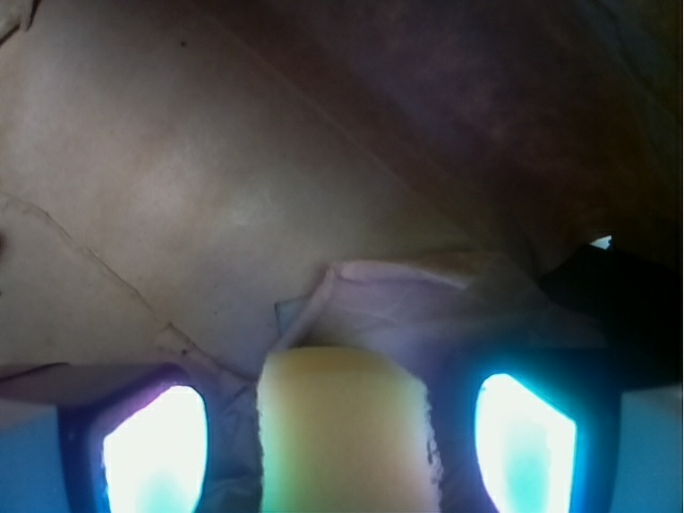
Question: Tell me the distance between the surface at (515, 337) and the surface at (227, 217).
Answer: About 79 millimeters, straight-line.

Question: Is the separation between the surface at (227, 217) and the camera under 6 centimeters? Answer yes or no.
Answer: No

